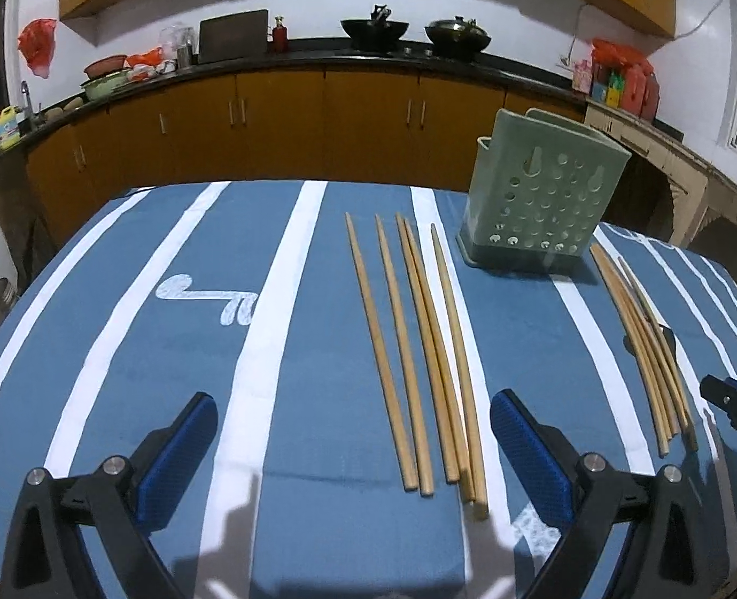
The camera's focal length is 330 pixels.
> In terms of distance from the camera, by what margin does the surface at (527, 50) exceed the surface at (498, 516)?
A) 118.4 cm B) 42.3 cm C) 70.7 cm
A
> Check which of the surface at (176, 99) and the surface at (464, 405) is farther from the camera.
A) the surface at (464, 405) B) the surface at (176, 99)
B
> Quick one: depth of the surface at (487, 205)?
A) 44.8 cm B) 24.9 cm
B
